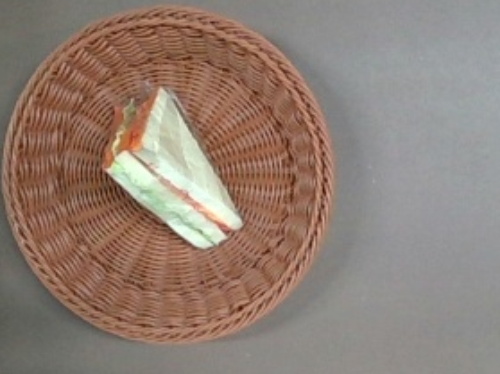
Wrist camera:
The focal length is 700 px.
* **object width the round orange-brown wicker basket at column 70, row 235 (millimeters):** 291
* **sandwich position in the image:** column 169, row 169
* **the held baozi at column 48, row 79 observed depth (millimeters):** Not in view.
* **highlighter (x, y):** Can't see any highlighter.
